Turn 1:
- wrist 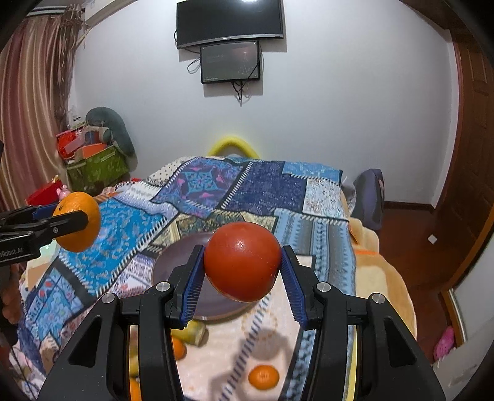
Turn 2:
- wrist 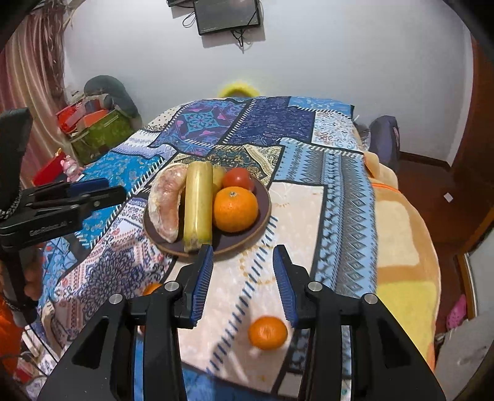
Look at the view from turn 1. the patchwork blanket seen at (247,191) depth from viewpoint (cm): 54
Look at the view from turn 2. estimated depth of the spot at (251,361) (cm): 14
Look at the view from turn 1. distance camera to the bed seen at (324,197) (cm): 49
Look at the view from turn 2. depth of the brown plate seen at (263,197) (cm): 28
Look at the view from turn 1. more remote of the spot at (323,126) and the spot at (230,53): spot at (323,126)
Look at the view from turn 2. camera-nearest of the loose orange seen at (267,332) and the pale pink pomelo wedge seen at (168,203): loose orange
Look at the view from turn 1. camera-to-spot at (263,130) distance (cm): 127
